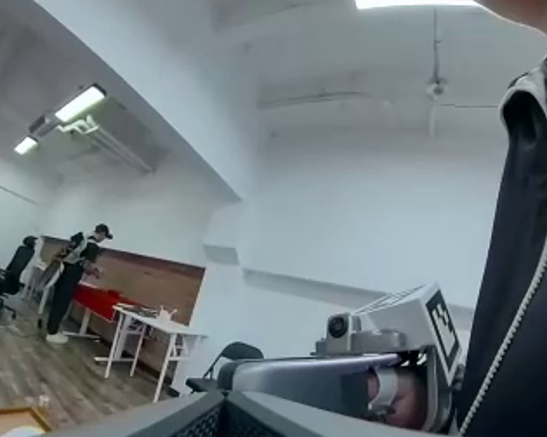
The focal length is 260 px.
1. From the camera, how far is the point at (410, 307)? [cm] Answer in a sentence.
The z-distance from the camera to the point at (410, 307) is 17.4 centimetres.
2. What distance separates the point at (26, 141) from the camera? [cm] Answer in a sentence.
The distance from the camera to the point at (26, 141) is 344.8 centimetres.
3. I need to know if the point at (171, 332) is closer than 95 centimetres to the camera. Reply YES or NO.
NO
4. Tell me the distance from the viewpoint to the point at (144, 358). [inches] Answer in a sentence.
The point at (144, 358) has a depth from the camera of 100.9 inches.
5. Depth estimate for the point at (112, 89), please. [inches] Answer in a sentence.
In this image, the depth of the point at (112, 89) is roughly 56.5 inches.
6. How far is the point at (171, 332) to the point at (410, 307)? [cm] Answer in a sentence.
A string stretched from the point at (171, 332) to the point at (410, 307) would measure 207.0 centimetres.
